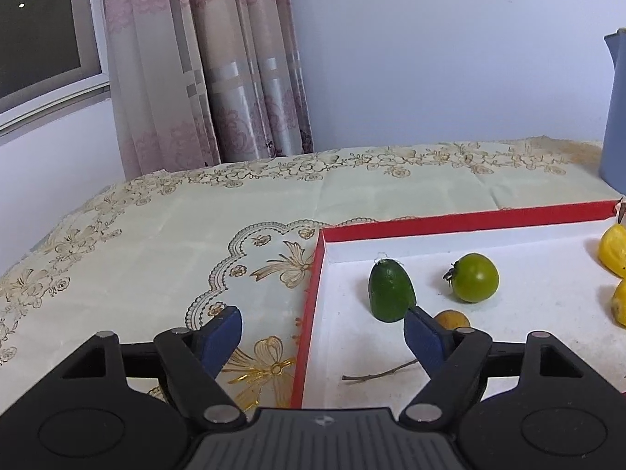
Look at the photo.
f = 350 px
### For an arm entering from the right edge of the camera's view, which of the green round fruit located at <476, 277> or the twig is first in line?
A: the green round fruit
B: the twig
A: the green round fruit

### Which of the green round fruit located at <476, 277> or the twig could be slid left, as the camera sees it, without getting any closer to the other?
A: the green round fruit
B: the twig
B: the twig

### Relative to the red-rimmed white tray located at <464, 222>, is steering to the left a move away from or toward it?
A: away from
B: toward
A: away from

